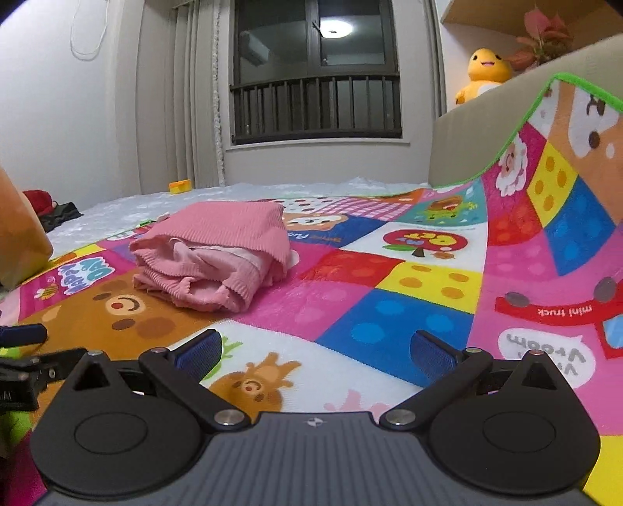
The point at [510, 76] or the point at [419, 356]: which one is nearer the camera? Answer in a sentence.
Answer:
Comparing the point at [510, 76] and the point at [419, 356], the smaller distance from the camera belongs to the point at [419, 356].
Is the point at [421, 114] or is the point at [456, 255] the farther one from the camera? Answer in a sentence.
Answer:
Between the point at [456, 255] and the point at [421, 114], the one that lies farther from the camera is the point at [421, 114].
how far away is the point at [131, 136] from the camera in this shot
Answer in a sentence.
Answer:
The image puts the point at [131, 136] at a depth of 168.5cm.
How far is the point at [131, 136] from the point at [419, 356]? Answer in a sentence.
Answer:
The segment joining the point at [131, 136] and the point at [419, 356] has a length of 235.4cm.
Tell me the distance from the viewpoint to the point at [223, 43]. Answer in a sentence.
Answer:
As far as I can tell, the point at [223, 43] is 185.1cm from the camera.
what's the real distance the point at [510, 76] to the point at [421, 114]
Answer in a sentence.
Answer:
In the real scene, the point at [510, 76] and the point at [421, 114] are separated by 104.1cm, point to point.
